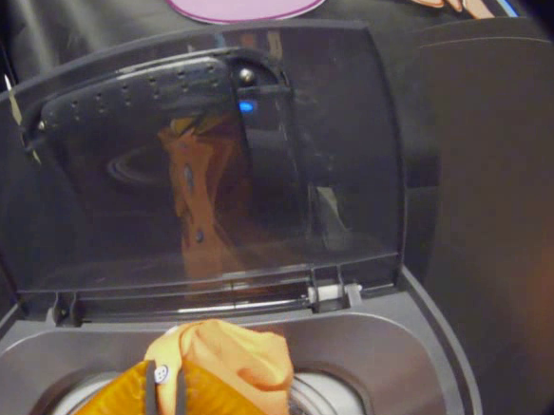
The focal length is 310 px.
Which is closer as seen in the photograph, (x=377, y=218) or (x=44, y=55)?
(x=377, y=218)

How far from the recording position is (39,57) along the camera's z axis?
278 millimetres

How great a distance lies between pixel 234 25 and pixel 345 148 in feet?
0.379

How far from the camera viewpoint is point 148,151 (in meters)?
0.183

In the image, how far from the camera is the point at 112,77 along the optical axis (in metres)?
0.160

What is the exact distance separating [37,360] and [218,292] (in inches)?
6.26

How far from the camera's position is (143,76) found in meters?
0.163

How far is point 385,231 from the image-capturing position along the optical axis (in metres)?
0.225

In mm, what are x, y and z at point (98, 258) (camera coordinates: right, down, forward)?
(-132, 44, 202)

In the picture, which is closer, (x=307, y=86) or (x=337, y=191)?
(x=307, y=86)

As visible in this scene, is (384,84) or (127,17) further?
(127,17)

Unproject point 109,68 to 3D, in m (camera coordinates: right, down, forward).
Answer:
(-0.096, -0.106, 0.160)

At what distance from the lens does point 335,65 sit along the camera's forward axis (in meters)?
0.186

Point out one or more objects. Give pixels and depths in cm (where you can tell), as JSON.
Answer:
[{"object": "lid", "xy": [85, 204], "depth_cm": 18.7}, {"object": "orange cloth", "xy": [234, 362]}, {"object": "washing machine", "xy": [428, 377]}]

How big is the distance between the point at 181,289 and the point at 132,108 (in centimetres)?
15.2

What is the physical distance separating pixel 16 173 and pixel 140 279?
0.137 metres

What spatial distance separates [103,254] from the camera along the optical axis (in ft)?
0.661

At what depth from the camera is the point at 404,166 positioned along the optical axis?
214 mm
